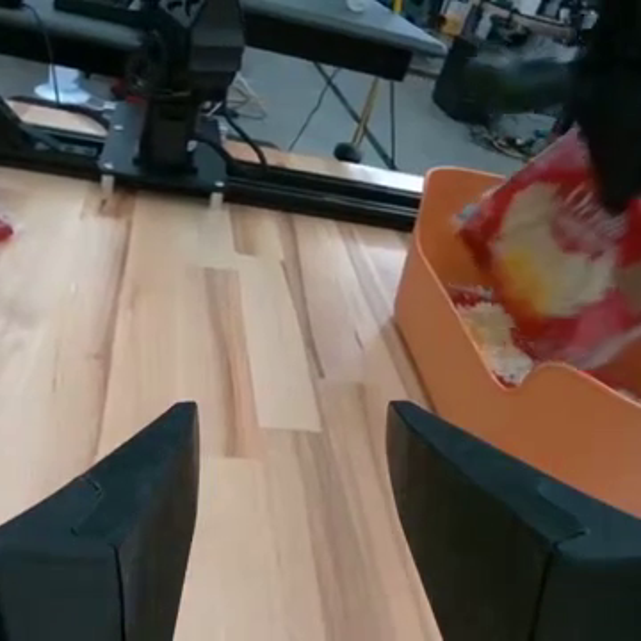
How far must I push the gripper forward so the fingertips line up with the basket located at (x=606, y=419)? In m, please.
Looks like 0.133 m.
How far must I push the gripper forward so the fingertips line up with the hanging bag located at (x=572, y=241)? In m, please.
Looks like 0.283 m.
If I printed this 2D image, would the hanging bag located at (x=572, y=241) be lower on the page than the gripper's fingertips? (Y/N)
N.
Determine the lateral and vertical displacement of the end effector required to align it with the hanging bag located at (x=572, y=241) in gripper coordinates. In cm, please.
You'd move 20.8 cm to the right and 2.6 cm down.
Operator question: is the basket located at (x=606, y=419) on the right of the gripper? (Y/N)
Y
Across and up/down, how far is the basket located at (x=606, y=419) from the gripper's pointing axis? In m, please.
Aligning the claw with the basket located at (x=606, y=419) in the gripper frame takes 0.154 m to the right and 0.076 m down.
